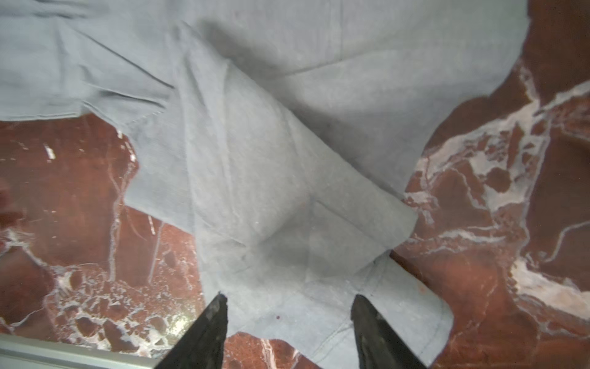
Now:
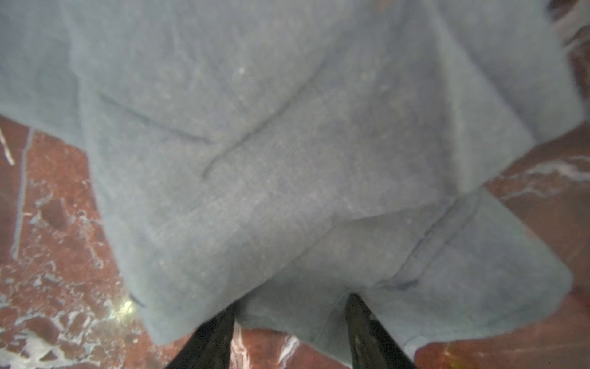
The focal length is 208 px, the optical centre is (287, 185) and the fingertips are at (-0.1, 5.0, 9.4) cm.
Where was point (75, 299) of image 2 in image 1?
[176, 307]
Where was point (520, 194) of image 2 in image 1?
[437, 250]
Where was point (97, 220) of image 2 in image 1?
[190, 262]
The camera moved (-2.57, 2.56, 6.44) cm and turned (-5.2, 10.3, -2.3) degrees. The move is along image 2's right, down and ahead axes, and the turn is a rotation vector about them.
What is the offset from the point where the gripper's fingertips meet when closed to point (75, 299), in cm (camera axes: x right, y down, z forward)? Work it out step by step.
Same point in image 1: (176, 307)
Lens distortion: small
Corrected for the turn = (176, 307) rotated by (5.2, -10.3, 2.3) degrees = (125, 290)
Shift in x = 125 − 75 = 50 px
Pixels from centre = 125 − 287 = -162 px
Depth = (focal length × move right − pixels from centre × move ahead) / shift = (208 × (-2.57) − (-162) × 6.44) / 50 = (-534.56 − (-1043.28)) / 50 = 508.72 / 50 = 10.2 cm
Right of the camera ≈ -10.4 cm
Down from the camera ≈ 5.3 cm
From the fingertips = (right, down, depth) − fingertips = (-10.4, 5.3, 10.2) − (-0.1, 5.0, 9.4) = (-10.3, 0.3, 0.8) cm
Between the fingers? no
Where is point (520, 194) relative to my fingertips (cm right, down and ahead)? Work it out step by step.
Same point in image 1: (437, 250)
Lens distortion: small
Corrected for the turn = (437, 250) rotated by (5.2, -10.3, 2.3) degrees = (382, 229)
Shift in x = 382 − 520 = -138 px
Pixels from centre = 382 − 287 = 95 px
Depth = (focal length × move right − pixels from centre × move ahead) / shift = (208 × (-2.57) − 95 × 6.44) / (-138) = (-534.56 − 611.8) / (-138) = -1146.36 / (-138) = 8.3 cm
Right of the camera = (x − centre x) × depth / focal length = (520 − 287) × 8.3 / 208 = 9.3 cm
Down from the camera = (y − centre y) × depth / focal length = (194 − 185) × 8.3 / 208 = 0.4 cm
From the fingertips = (right, down, depth) − fingertips = (9.3, 0.4, 8.3) − (-0.1, 5.0, 9.4) = (9.4, -4.6, -1.1) cm
Between the fingers? no
